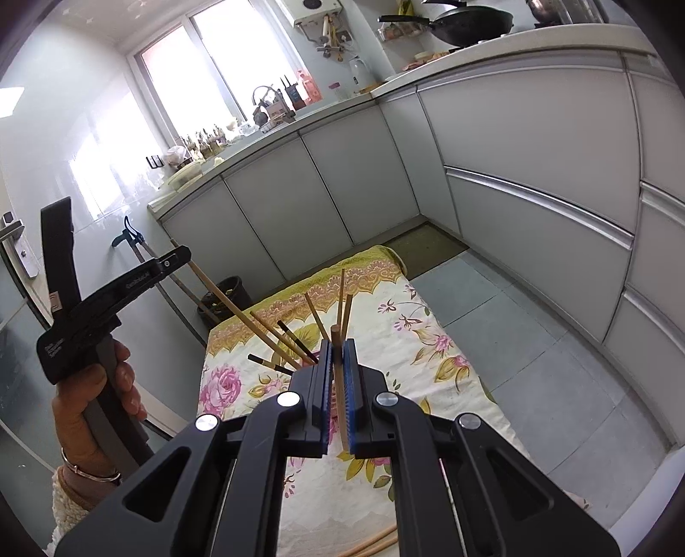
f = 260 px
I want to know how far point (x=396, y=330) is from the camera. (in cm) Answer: Approximately 51.0 cm.
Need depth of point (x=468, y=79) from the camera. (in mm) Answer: Somewhere near 456 mm.
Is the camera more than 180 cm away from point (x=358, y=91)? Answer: No
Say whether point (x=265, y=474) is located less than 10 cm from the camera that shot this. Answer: Yes
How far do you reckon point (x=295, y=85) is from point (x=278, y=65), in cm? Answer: Around 25.4 cm.
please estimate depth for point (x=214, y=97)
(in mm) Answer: 1361 mm, roughly.
